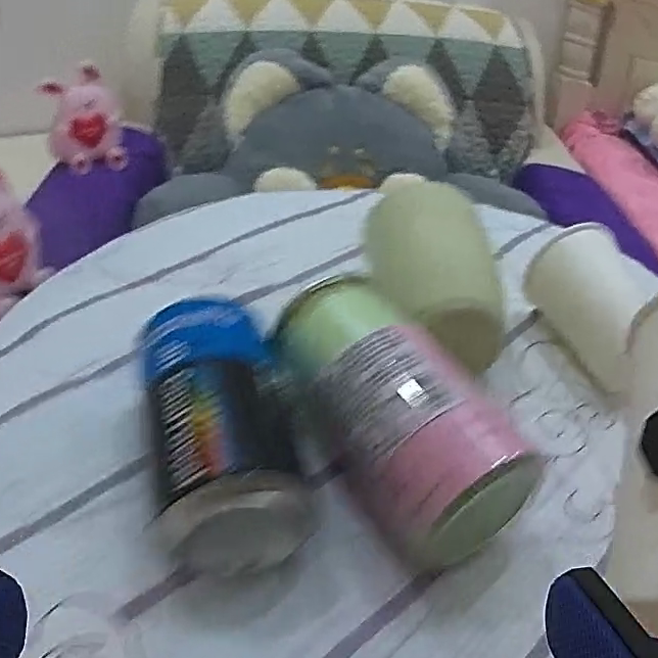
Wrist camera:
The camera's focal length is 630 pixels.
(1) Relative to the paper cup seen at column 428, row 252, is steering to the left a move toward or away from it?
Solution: away from
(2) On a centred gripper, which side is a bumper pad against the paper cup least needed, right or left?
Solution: left
